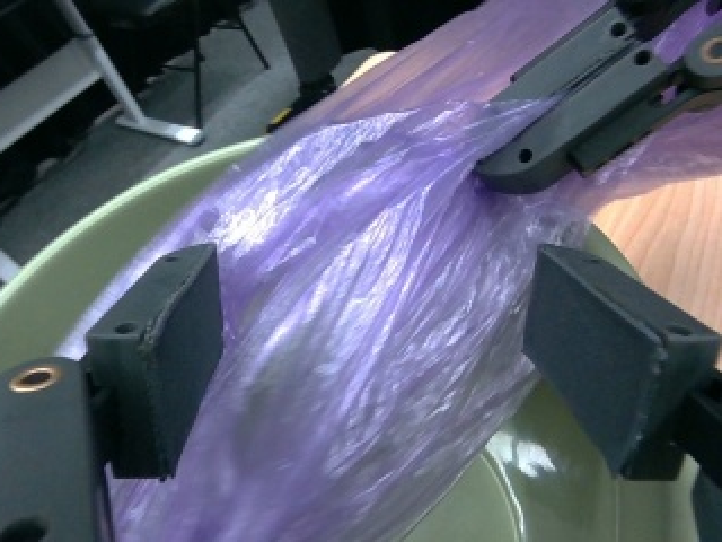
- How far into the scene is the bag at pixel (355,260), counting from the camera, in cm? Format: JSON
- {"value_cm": 10.2}
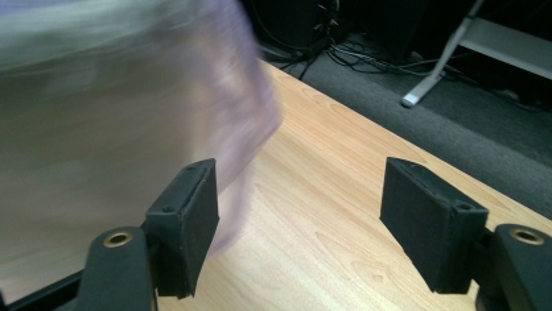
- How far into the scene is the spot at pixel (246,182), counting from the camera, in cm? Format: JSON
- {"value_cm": 29.0}
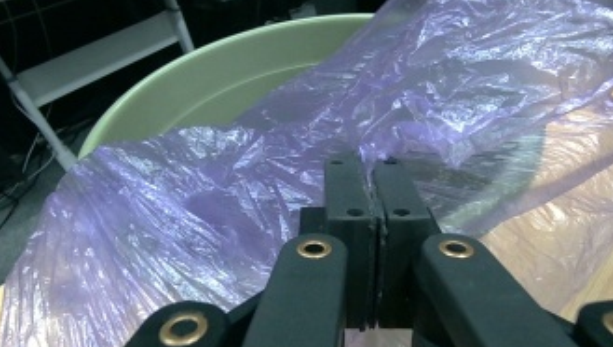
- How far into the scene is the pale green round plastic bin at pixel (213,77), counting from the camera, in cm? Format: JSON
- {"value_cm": 27.4}
